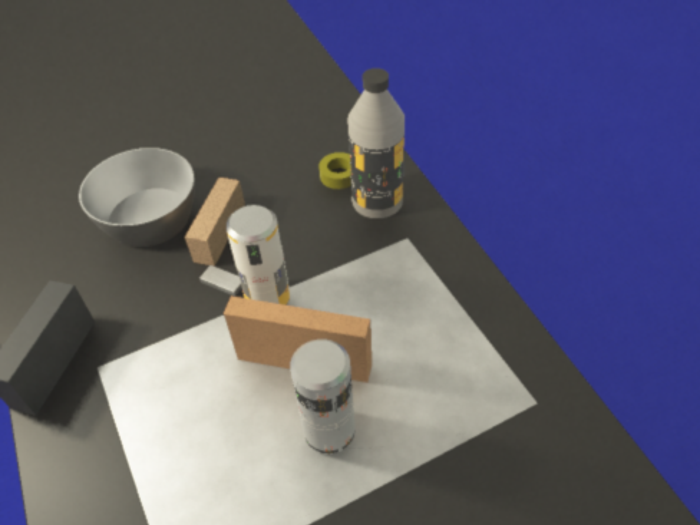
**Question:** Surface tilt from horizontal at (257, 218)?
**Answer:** 0 deg

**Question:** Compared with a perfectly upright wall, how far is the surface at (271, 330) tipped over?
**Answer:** 0 deg

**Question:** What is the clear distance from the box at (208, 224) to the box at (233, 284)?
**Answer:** 0.6 centimetres

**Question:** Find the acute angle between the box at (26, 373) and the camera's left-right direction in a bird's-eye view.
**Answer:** 74 deg

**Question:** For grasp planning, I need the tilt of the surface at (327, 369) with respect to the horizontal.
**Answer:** 0 deg

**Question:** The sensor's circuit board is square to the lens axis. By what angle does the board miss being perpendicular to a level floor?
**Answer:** 49 deg

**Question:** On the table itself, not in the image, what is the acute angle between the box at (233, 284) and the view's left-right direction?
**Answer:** 28 deg

